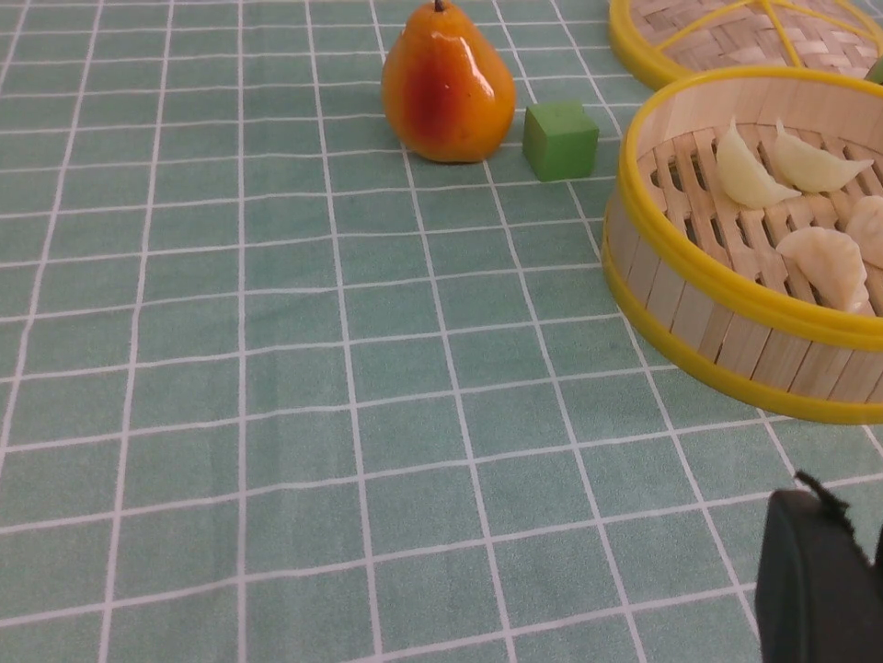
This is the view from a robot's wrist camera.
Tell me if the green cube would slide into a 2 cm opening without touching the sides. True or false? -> False
